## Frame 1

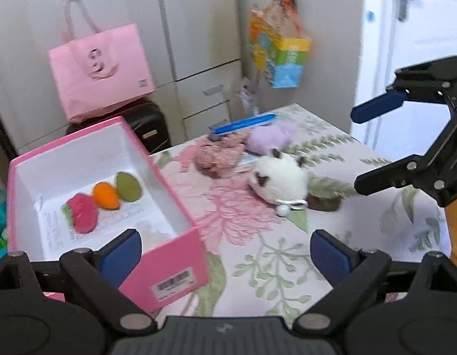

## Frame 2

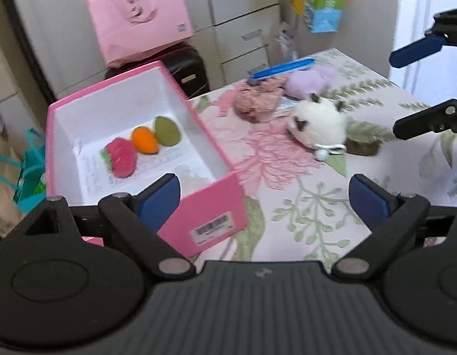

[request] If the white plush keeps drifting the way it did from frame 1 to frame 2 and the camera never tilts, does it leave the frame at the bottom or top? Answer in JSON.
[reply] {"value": "top"}
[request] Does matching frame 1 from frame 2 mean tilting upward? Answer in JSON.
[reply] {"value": "yes"}
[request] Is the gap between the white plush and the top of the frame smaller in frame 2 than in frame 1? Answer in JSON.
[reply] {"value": "yes"}
